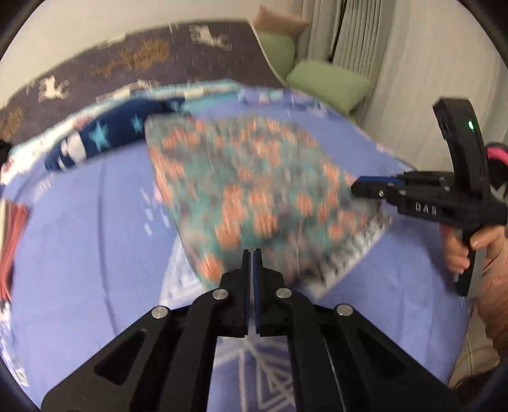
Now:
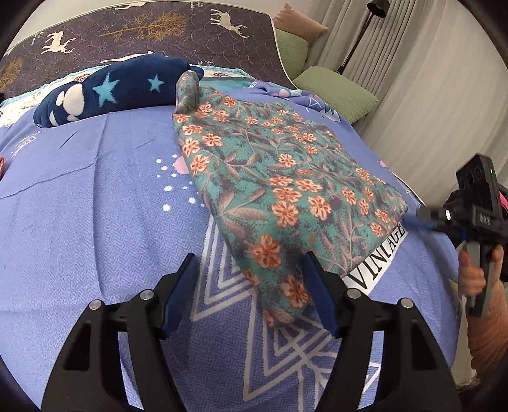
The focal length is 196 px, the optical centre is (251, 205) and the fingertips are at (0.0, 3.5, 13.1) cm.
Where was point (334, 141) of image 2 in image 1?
[302, 144]
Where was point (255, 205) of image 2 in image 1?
[202, 224]
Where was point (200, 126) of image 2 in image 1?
[167, 159]
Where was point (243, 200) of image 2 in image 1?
[194, 220]
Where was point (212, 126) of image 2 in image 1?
[178, 156]
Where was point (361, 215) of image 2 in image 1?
[317, 220]
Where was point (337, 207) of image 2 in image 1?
[286, 217]
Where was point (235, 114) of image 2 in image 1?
[205, 138]
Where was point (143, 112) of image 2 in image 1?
[132, 147]
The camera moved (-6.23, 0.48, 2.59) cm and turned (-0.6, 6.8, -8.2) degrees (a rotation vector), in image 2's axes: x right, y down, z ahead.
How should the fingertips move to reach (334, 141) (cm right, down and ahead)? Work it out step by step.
Match in image 1: (302, 144)
Lens distortion: too large to triangulate
Depth by eye ≈ 25.6 cm
Right of the camera ≈ 12.0 cm
Down from the camera ≈ -9.3 cm
From the fingertips = (right, down, depth) − fingertips = (12.0, -9.3, 25.6) − (0.0, 3.5, 13.1) = (12.0, -12.8, 12.5) cm
If I closed now, would that point be between the fingertips? no
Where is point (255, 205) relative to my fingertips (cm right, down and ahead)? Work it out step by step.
Match in image 1: (202, 224)
Lens distortion: small
Corrected for the turn = (202, 224) rotated by (0.6, -6.8, 8.2) degrees = (174, 213)
Disparity in x = 174 − 255 = -81 px
Pixels from centre = 174 − 251 = -77 px
Depth = (focal length × move right − pixels from centre × move ahead) / disparity = (196 × (-6.23) − (-77) × 2.59) / (-81) = (-1221.08 − (-199.43)) / (-81) = -1021.65 / (-81) = 12.6 cm
Right of the camera = (x − centre x) × depth / focal length = (255 − 251) × 12.6 / 196 = 0.3 cm
Down from the camera = (y − centre y) × depth / focal length = (205 − 205) × 12.6 / 196 = 0.0 cm
From the fingertips = (right, down, depth) − fingertips = (0.3, 0.0, 12.6) − (0.0, 3.5, 13.1) = (0.3, -3.5, -0.5) cm
If I closed now, would that point be between the fingertips? no
